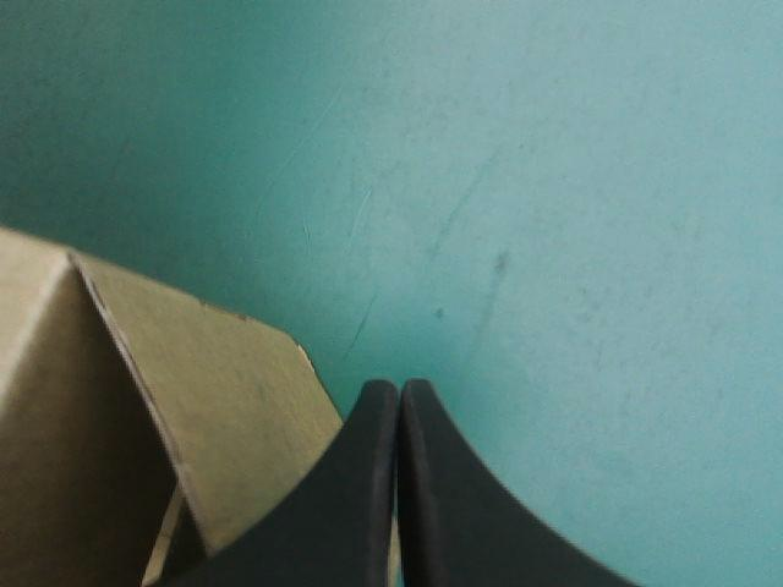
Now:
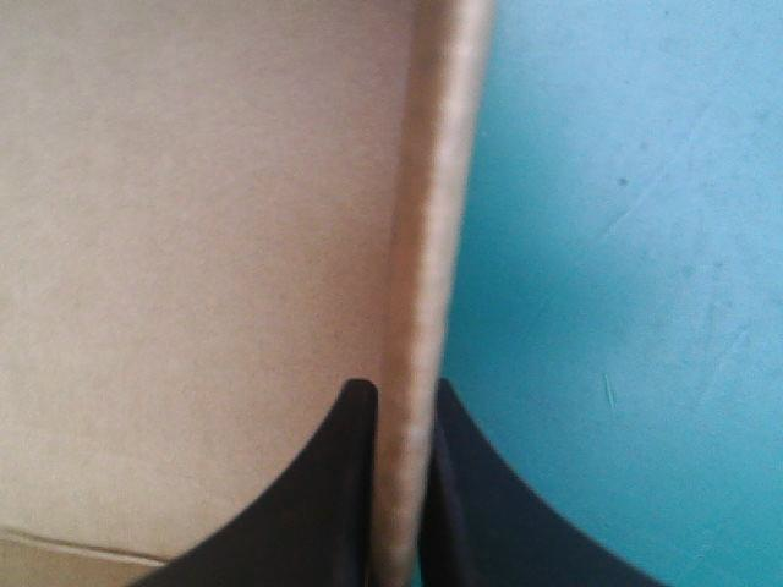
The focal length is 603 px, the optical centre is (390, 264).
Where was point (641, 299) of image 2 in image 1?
[317, 178]
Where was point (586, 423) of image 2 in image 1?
[294, 252]
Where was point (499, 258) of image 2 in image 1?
[243, 160]
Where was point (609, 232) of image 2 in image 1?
[299, 144]
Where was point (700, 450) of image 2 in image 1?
[355, 262]
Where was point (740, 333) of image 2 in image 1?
[367, 193]
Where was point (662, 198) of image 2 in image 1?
[322, 126]
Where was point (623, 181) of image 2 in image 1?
[303, 119]
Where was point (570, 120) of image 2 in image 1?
[276, 90]
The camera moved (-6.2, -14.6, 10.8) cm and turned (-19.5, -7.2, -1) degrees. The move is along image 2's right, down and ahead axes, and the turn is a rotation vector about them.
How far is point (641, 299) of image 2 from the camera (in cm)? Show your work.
In image 1: (317, 178)
Lens distortion: small
With the camera's turn undone = (317, 178) rotated by (19.5, 7.2, 1) degrees = (393, -51)
Parallax in y = -51 - 299 = -350 px
Pixels from centre = -51 - 264 = -315 px
Depth = (focal length · move down - pixels from centre · move ahead) / parallax = (603 · (-14.6) - (-315) · 10.8) / (-350) = (-8803.8 - (-3402)) / (-350) = -5401.8 / (-350) = 15.4 cm
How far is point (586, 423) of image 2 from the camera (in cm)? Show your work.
In image 1: (294, 252)
Lens distortion: small
With the camera's turn undone = (294, 252) rotated by (19.5, 7.2, 1) degrees = (370, 37)
Parallax in y = 37 - 423 = -386 px
Pixels from centre = 37 - 264 = -227 px
Depth = (focal length · move down - pixels from centre · move ahead) / parallax = (603 · (-14.6) - (-227) · 10.8) / (-386) = (-8803.8 - (-2451.6)) / (-386) = -6352.2 / (-386) = 16.5 cm
